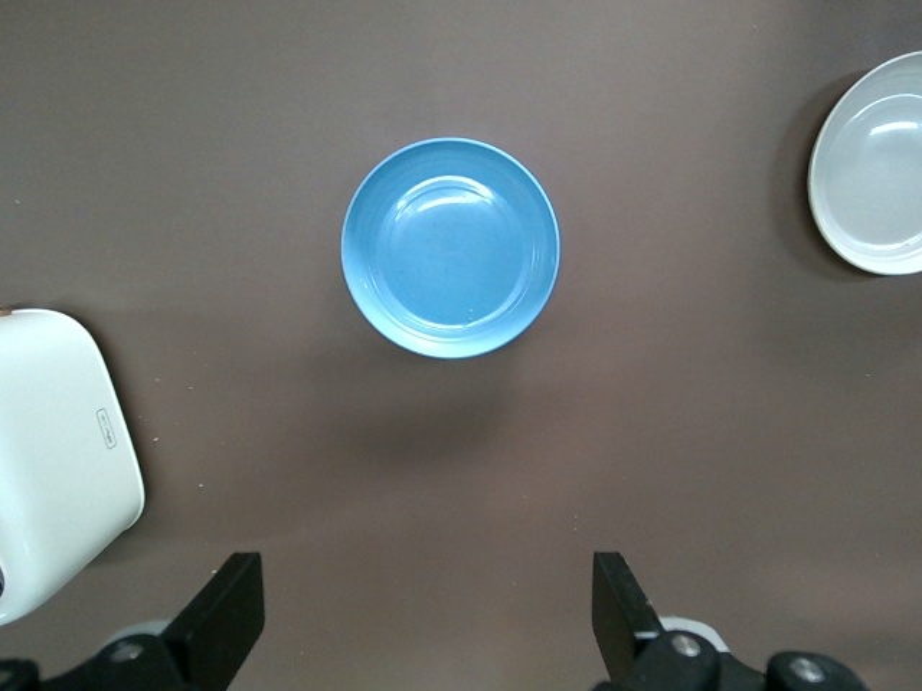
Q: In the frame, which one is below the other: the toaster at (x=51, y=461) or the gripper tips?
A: In the frame, the gripper tips are below the toaster at (x=51, y=461).
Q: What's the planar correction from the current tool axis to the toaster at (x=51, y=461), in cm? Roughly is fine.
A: Move 32 centimeters to the left and 5 centimeters down.
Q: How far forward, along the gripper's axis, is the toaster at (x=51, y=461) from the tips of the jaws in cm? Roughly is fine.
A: Approx. 27 centimeters.
